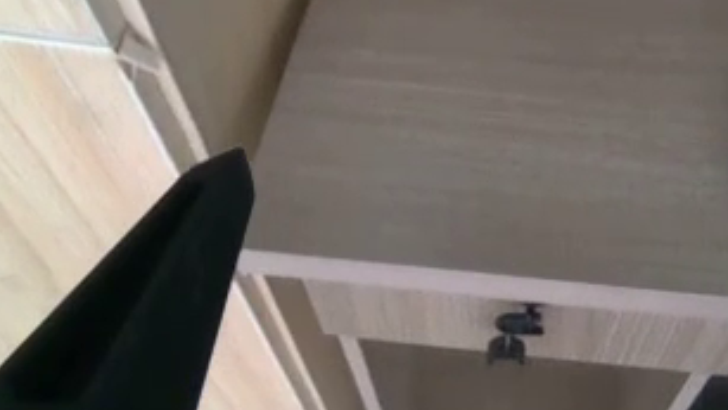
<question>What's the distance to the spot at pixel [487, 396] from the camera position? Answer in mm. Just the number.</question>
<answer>1010</answer>
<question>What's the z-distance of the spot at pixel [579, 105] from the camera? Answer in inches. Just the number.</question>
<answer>19.6</answer>
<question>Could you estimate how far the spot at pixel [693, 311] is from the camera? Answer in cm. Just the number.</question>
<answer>42.2</answer>
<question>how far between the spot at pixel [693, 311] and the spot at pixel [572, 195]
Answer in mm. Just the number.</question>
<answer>96</answer>
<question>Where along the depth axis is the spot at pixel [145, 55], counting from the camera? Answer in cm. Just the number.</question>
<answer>42.0</answer>
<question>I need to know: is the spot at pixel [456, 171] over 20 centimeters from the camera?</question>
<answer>Yes.</answer>
